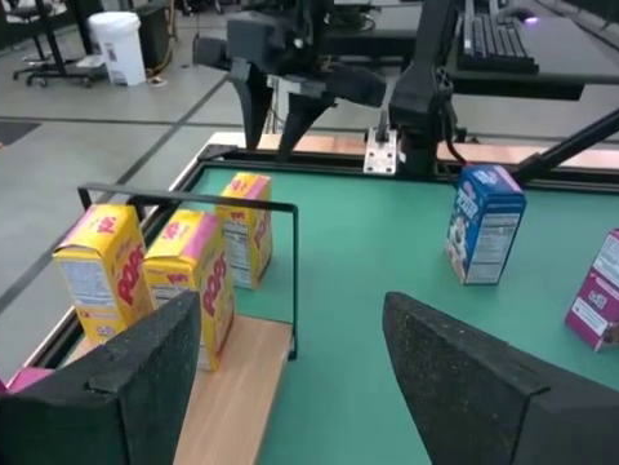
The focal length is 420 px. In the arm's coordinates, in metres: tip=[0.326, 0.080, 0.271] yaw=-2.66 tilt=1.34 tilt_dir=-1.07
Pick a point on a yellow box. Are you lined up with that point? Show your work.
Yellow box: at (101, 251)
Where the gripper would land, going straight down: below the image
Offset right in the image ≈ -0.135 m
Offset up in the image ≈ 0.176 m
Image right, in the arm's axes = (cos(yaw), sin(yaw)) = (cos(-2.66), sin(-2.66)) = (-0.886, -0.463)
Image up, in the arm's axes = (-sin(yaw), cos(yaw)) = (0.463, -0.886)
Move = offset right · image right + offset up · image up = -0.135 · (-0.886, -0.463) + 0.176 · (0.463, -0.886) = (0.201, -0.093) m
New position = tip + move = (0.326, 0.080) + (0.201, -0.093) = (0.527, -0.013) m
Length of the move = √(0.201² + (-0.093)²) = 0.221 m
Lined up (within 0.02 m)? 0.221 ≥ 0.02, so no
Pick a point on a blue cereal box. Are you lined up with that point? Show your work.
Blue cereal box: at (490, 202)
Where the gripper would land, going straight down: below the image
Offset right in the image ≈ 0.220 m
Offset up in the image ≈ 0.295 m
Image right, in the arm's axes = (cos(yaw), sin(yaw)) = (cos(-2.66), sin(-2.66)) = (-0.886, -0.463)
Image up, in the arm's axes = (-sin(yaw), cos(yaw)) = (0.463, -0.886)
Move = offset right · image right + offset up · image up = 0.220 · (-0.886, -0.463) + 0.295 · (0.463, -0.886) = (-0.058, -0.363) m
New position = tip + move = (0.326, 0.080) + (-0.058, -0.363) = (0.268, -0.283) m
Length of the move = √((-0.058)² + (-0.363)²) = 0.368 m
Lined up (within 0.02 m)? 0.368 ≥ 0.02, so no
